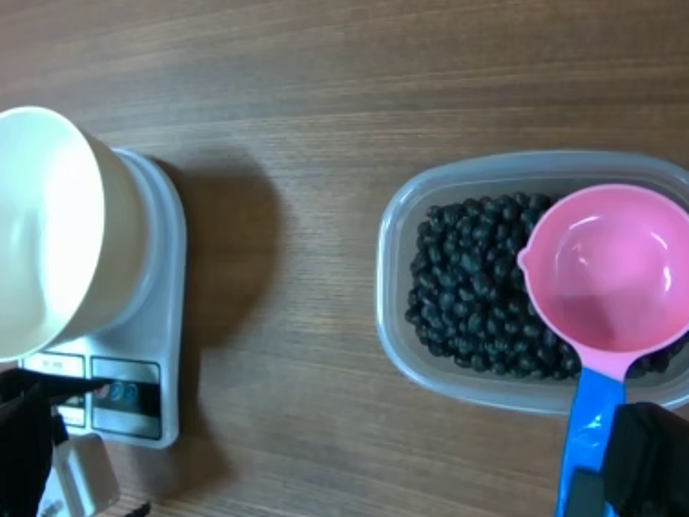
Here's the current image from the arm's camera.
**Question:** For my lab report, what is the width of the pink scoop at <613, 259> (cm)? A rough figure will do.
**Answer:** 7

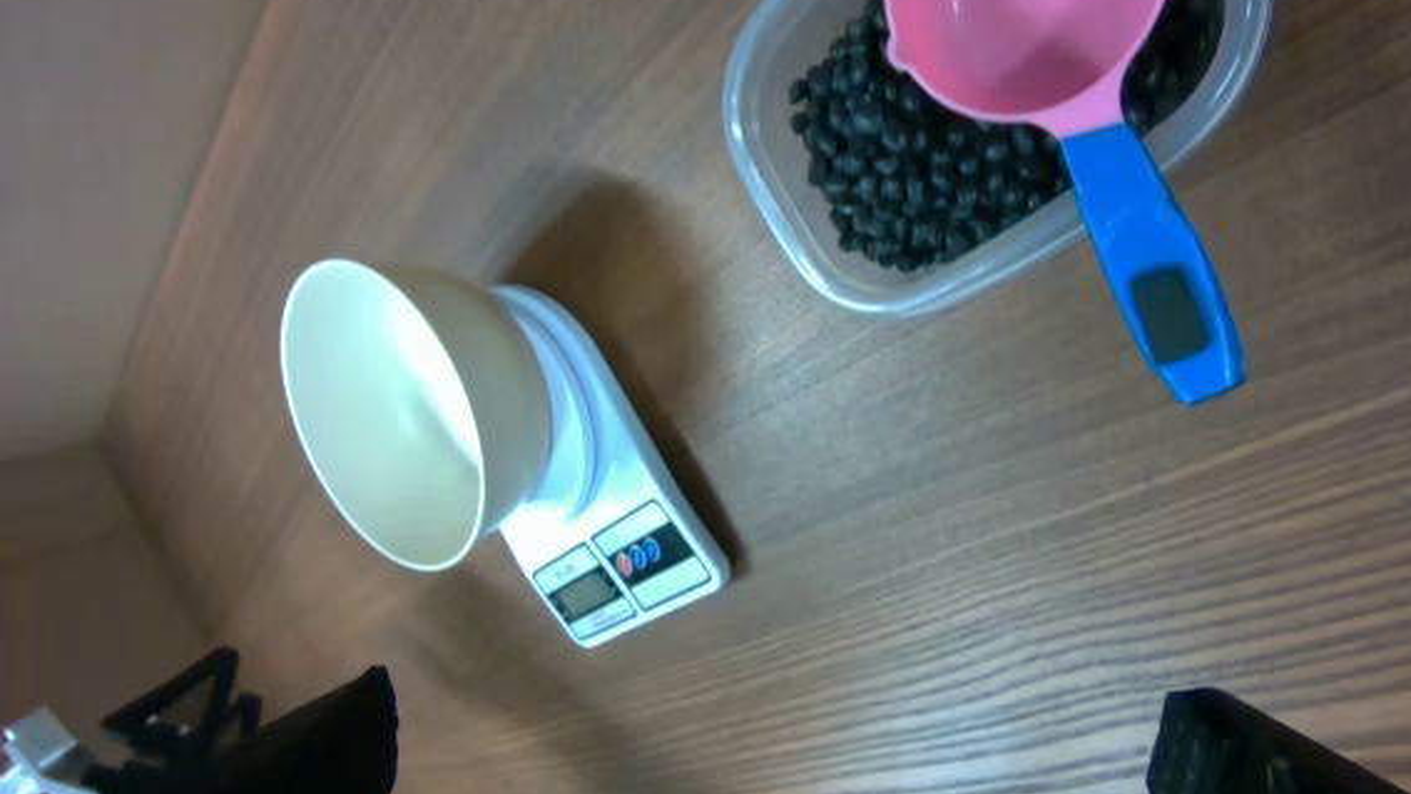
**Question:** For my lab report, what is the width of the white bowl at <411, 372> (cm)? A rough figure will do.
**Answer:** 16

